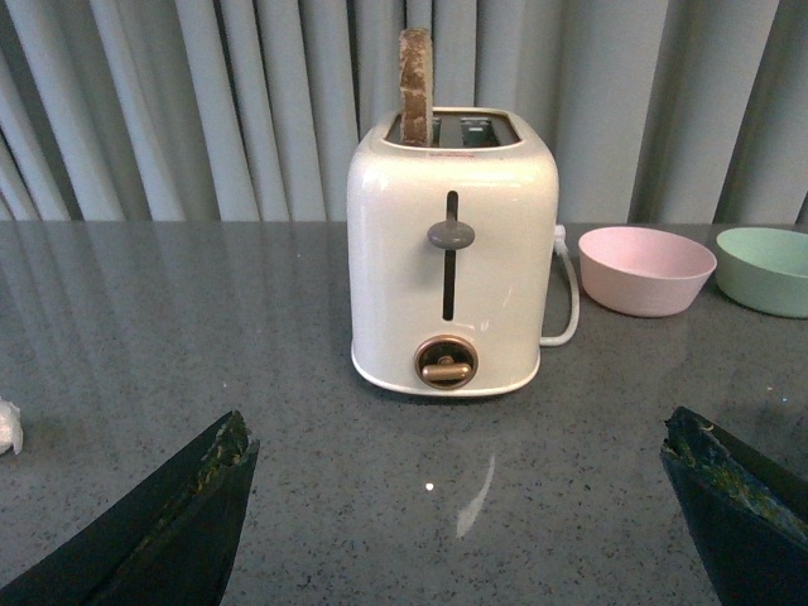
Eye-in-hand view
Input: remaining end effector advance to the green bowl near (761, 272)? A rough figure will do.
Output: Around 308 millimeters.
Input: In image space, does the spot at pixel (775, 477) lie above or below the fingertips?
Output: Below.
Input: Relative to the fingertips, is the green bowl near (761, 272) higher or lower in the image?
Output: Higher.
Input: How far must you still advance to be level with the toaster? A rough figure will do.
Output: Around 180 millimeters.
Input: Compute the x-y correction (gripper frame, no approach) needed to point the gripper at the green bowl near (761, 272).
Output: 298 millimeters to the right, 116 millimeters down.
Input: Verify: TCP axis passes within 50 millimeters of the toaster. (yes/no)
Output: Yes.
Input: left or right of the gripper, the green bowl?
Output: Right.
